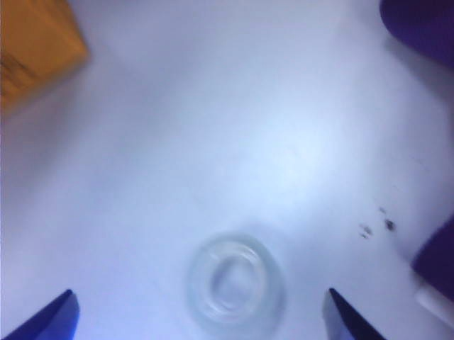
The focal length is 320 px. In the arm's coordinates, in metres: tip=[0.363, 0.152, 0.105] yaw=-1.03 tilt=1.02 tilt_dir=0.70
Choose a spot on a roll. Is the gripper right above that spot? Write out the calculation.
Roll: at (233, 284)
Where the gripper would land: (253, 307)
Error right in the picture ≈ -0.011 m
Error up in the picture ≈ 0.011 m
Picture right, in the arm's axes = (cos(yaw), sin(yaw)) = (cos(-1.03), sin(-1.03)) = (0.515, -0.857)
Picture up, in the arm's axes = (-sin(yaw), cos(yaw)) = (0.857, 0.515)
Move = error right × picture right + error up × picture up = -0.011 × (0.515, -0.857) + 0.011 × (0.857, 0.515) = (0.004, 0.015) m
Target = tip + move = (0.363, 0.152) + (0.004, 0.015) = (0.367, 0.167) m
Length of the move = √(0.004² + 0.015²) = 0.016 m
Lined up (within 0.02 m)? 0.016 < 0.02, so yes
